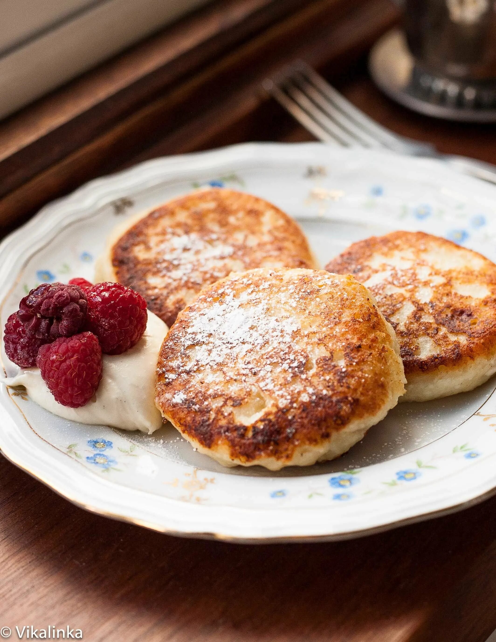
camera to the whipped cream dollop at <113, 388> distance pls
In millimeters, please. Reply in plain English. Somewhere near 285 mm.
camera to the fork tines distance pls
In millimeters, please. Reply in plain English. Somewhere near 423 mm.
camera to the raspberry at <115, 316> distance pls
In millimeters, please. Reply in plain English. Somewhere near 286 mm.
